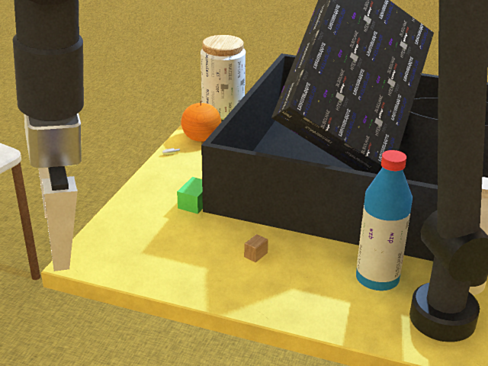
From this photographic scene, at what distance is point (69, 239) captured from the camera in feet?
2.099

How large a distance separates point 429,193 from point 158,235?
0.399 meters

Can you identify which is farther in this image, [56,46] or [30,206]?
[30,206]

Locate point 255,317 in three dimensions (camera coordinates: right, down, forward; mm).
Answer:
(15, 174, 922)

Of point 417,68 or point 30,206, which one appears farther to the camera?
point 30,206

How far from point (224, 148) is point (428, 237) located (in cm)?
34.1

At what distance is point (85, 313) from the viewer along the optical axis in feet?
7.137

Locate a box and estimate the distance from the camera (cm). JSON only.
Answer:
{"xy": [354, 80], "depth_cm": 106.6}

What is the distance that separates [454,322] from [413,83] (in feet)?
1.354

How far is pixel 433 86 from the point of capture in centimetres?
130.4

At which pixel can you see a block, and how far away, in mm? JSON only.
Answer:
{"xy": [191, 196], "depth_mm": 1112}

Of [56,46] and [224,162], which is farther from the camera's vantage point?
[224,162]

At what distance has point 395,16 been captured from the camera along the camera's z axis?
1.135 metres

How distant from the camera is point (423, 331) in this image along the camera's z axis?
35.08 inches

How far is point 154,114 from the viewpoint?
334.7cm

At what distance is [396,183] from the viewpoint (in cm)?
89.5

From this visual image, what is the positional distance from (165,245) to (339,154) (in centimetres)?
29.3

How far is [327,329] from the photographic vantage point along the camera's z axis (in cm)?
90.4

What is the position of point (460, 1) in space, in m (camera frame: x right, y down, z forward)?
(0.201, -0.169, 0.665)
